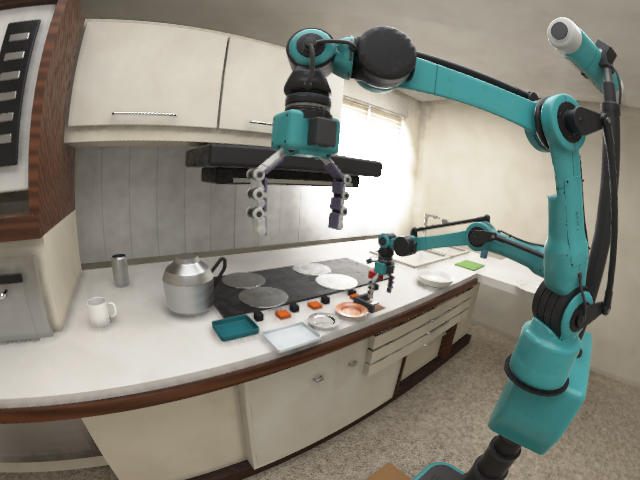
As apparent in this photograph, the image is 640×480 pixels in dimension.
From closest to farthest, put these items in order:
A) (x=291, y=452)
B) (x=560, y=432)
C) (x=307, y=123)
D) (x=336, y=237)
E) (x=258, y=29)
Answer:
(x=307, y=123)
(x=560, y=432)
(x=291, y=452)
(x=258, y=29)
(x=336, y=237)

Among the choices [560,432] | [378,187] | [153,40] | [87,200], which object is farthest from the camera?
[378,187]

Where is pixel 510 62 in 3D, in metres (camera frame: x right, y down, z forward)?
(1.514, -1.411, 1.651)

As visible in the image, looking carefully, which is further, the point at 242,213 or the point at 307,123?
the point at 242,213

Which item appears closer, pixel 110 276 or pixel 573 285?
pixel 573 285

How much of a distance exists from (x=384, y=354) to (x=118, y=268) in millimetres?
1444

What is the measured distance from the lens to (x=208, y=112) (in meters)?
1.282

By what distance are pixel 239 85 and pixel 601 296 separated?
3448 mm

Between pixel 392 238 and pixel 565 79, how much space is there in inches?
88.08

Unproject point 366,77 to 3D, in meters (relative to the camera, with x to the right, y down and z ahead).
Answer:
(0.063, -0.219, 0.346)

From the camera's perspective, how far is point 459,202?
310.8cm

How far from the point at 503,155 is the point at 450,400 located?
2469 mm

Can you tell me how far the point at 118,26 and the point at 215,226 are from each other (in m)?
1.522

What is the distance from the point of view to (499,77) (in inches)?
78.76

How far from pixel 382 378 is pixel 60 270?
1.779 metres

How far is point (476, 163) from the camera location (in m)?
2.874

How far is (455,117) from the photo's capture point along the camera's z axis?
117.86 inches

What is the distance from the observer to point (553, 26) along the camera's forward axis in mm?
368

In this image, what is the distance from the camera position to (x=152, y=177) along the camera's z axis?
1.709 metres

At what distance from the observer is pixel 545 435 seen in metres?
0.414

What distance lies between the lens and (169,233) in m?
1.869

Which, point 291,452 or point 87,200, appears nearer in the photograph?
point 291,452

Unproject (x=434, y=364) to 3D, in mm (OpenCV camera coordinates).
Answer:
(955, 1038, 2139)
